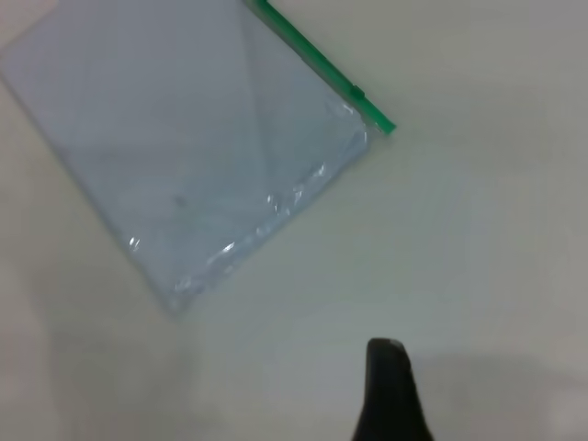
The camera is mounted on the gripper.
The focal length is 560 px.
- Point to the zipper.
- (x=317, y=60)
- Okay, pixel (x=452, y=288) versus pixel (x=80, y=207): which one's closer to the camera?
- pixel (x=452, y=288)
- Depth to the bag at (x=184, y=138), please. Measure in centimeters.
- 45 cm
